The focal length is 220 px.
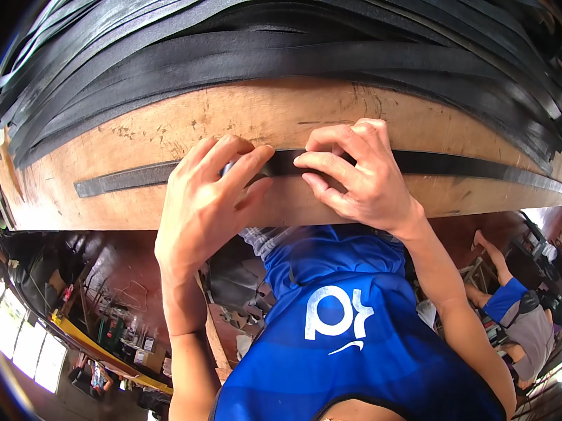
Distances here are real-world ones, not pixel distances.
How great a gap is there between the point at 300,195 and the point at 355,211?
70 mm

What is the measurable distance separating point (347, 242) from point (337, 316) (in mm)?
156

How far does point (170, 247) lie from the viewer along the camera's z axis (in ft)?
0.576

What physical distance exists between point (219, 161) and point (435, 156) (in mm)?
255

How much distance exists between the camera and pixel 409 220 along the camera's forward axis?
0.213 metres

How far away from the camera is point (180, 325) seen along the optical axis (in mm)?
268

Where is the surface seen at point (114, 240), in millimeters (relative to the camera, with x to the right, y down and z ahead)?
(-1418, 250, 1423)

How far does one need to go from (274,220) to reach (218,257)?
1112 millimetres

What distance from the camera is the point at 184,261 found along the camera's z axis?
0.179 metres

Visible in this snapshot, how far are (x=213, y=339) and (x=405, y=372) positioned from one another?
1056mm

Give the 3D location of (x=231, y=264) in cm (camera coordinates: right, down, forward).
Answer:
(-31.0, 33.3, 128.3)

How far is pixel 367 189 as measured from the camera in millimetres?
175

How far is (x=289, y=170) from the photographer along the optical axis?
23.5 cm

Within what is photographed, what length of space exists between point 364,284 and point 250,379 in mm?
221

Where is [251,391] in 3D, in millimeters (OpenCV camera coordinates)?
(-36, 191, 168)

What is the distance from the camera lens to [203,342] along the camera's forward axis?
0.975ft

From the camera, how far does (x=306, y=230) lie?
0.427 m

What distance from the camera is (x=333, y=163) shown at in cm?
18.2
